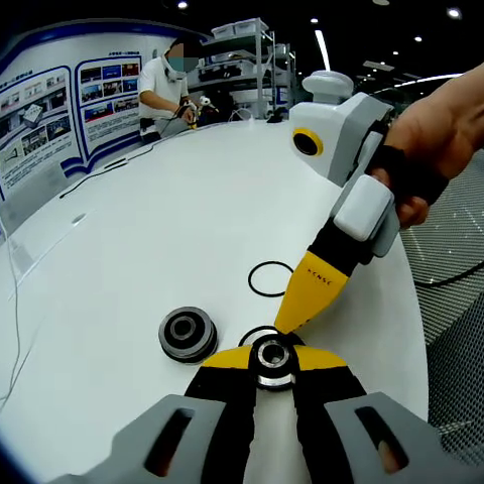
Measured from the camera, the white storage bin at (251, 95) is 2071 millimetres away.
